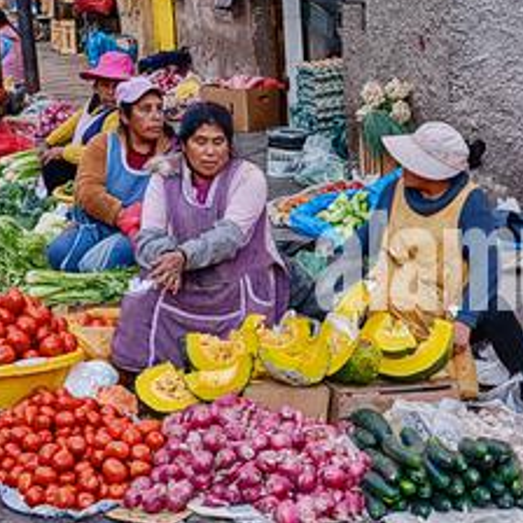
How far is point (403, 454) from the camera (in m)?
4.859
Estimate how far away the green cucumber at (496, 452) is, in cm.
486.3
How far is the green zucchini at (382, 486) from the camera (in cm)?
475.8
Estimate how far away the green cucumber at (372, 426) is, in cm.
512.9
